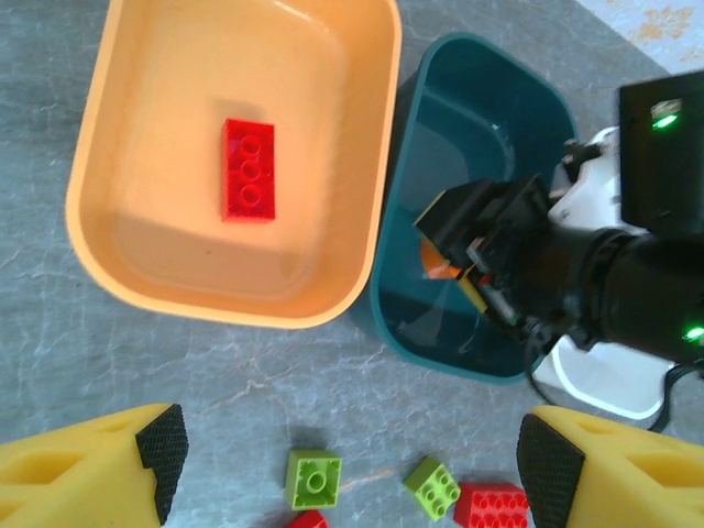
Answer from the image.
Seen from the camera, does reaching the green lego seen at (431, 483) from its right put the hand between the red lego seen at (248, 142) and the green lego seen at (431, 483)?
no

To swap the places of the red lego seen at (248, 142) and the green lego seen at (431, 483), which way in the image must the red lego seen at (248, 142) move, right or left?
right

